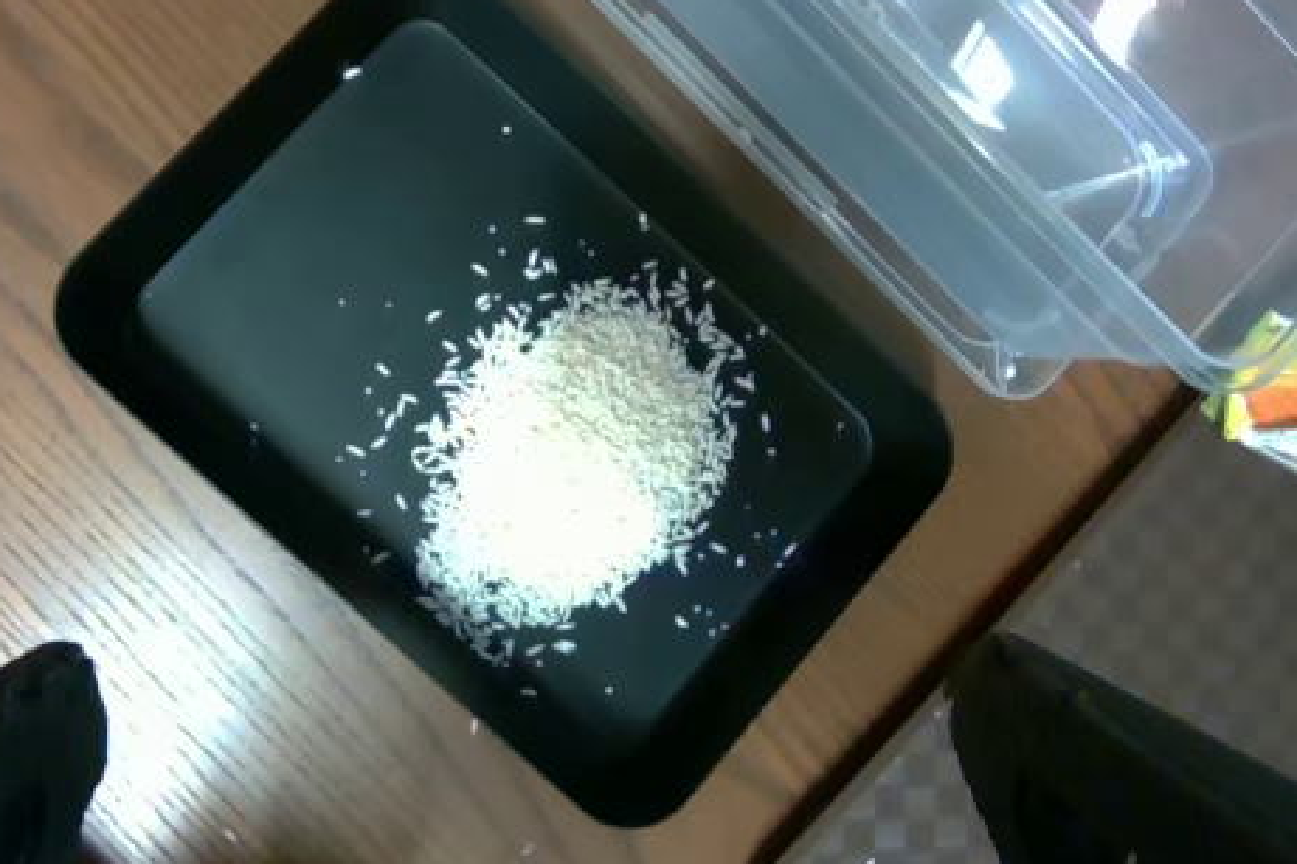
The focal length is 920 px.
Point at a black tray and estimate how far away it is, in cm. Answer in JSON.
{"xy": [417, 133], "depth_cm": 34.8}
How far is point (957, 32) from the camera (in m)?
0.369
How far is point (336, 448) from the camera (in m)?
0.339
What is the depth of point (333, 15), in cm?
33.8
